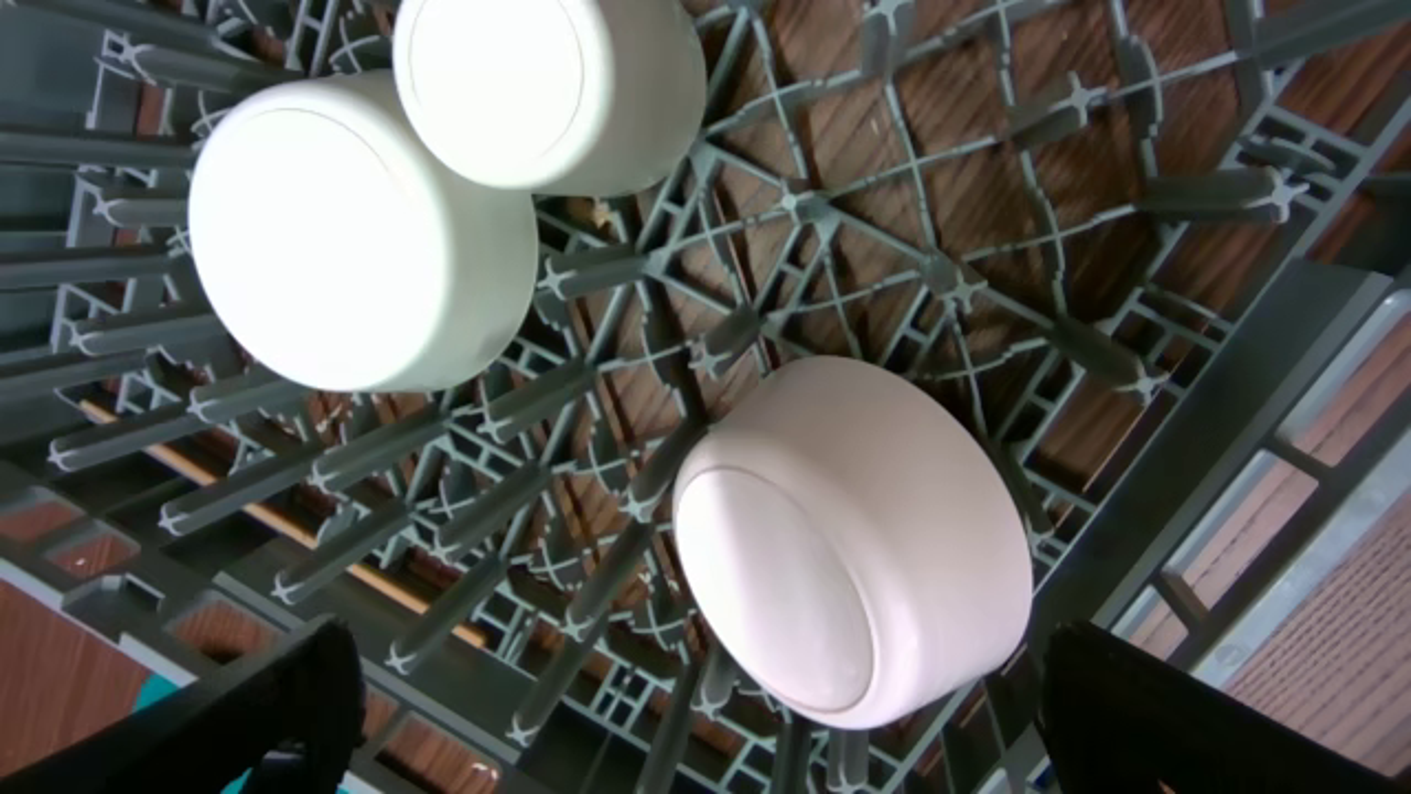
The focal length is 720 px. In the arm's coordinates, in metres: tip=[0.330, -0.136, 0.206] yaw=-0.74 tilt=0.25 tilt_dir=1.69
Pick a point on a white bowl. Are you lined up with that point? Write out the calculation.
White bowl: at (369, 256)
Going straight down, the gripper lands at: (783, 403)
Error right in the image ≈ -0.129 m
Error up in the image ≈ 0.042 m
Image right, in the arm's axes = (cos(yaw), sin(yaw)) = (cos(-0.74), sin(-0.74)) = (0.738, -0.674)
Image up, in the arm's axes = (-sin(yaw), cos(yaw)) = (0.674, 0.738)
Move = error right · image right + error up · image up = -0.129 · (0.738, -0.674) + 0.042 · (0.674, 0.738) = (-0.067, 0.118) m
Goal = tip + move = (0.330, -0.136) + (-0.067, 0.118) = (0.263, -0.018) m
Distance to move = √((-0.067)² + 0.118²) = 0.136 m
Lined up (within 0.02 m)? 0.136 ≥ 0.02, so no
